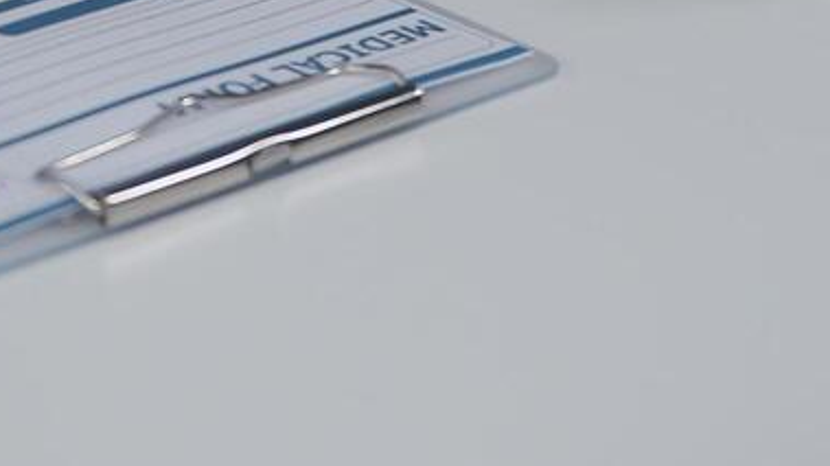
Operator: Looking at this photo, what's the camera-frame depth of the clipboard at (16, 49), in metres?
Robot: Roughly 1.110 m.
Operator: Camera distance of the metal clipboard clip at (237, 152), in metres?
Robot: It's roughly 1.068 m from the lens.
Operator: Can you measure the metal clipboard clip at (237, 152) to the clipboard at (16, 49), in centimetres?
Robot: Somewhere around 7.2 cm.
